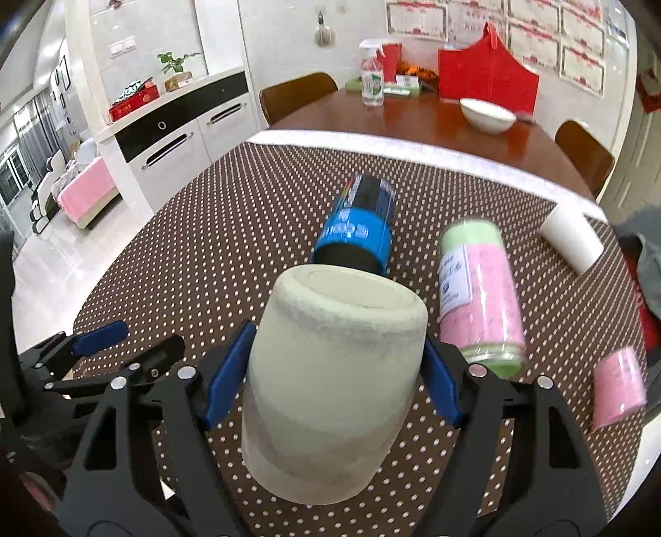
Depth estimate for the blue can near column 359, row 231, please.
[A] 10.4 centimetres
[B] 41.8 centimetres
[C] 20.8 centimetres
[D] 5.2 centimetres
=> C
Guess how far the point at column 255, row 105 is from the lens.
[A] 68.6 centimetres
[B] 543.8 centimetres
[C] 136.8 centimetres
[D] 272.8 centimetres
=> C
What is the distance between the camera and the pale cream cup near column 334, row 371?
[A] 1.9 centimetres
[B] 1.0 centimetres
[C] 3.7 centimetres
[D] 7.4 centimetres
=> D
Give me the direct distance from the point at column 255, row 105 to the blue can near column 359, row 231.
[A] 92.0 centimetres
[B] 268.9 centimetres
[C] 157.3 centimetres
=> C
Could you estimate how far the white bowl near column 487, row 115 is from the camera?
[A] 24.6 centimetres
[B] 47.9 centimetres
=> B
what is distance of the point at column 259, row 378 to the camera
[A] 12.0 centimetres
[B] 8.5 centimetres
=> B
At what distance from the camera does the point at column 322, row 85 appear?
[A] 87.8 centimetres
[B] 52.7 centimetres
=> A
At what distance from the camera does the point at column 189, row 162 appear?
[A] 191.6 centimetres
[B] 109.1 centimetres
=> B
